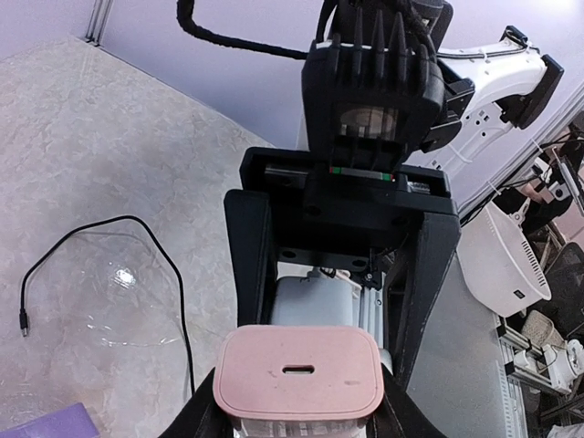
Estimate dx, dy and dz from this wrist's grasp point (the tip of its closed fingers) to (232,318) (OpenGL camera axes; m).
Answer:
(-0.072, -0.065, -0.268)

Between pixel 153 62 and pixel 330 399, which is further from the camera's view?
pixel 153 62

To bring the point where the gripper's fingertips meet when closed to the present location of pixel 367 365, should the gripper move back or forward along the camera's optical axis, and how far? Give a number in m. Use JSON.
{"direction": "back", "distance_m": 0.019}

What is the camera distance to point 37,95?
38.9 centimetres

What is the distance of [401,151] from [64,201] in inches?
15.31

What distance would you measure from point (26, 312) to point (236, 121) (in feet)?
1.93

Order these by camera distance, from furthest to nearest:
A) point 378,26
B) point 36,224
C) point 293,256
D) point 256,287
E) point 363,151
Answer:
point 36,224 → point 293,256 → point 256,287 → point 363,151 → point 378,26

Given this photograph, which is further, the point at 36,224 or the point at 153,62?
the point at 153,62

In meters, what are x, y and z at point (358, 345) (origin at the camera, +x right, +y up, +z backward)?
(0.017, -0.033, -0.080)

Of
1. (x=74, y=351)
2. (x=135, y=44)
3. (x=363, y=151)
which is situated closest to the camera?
(x=363, y=151)

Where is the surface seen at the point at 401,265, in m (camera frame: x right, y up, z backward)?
(0.052, -0.022, -0.147)

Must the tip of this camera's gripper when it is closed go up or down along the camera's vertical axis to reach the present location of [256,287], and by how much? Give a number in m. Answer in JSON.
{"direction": "up", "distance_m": 0.023}

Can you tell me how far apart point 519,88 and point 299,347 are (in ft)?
1.23

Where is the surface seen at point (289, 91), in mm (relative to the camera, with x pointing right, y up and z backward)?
(-7, 270, -645)

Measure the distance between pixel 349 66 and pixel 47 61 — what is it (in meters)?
0.67

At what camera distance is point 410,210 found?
13.2 cm

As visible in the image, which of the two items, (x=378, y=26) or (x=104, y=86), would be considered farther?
(x=104, y=86)

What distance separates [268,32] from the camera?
572 millimetres

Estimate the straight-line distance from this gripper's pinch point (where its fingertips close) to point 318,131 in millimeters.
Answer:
77

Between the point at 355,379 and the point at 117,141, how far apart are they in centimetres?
48.4

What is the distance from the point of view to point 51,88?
1.358ft

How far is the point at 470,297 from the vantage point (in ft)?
2.33

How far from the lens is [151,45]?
2.062 ft

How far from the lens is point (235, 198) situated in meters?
0.14

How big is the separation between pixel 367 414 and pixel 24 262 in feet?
1.17

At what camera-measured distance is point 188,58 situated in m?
0.64

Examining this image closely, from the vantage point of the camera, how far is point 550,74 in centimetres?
27.8
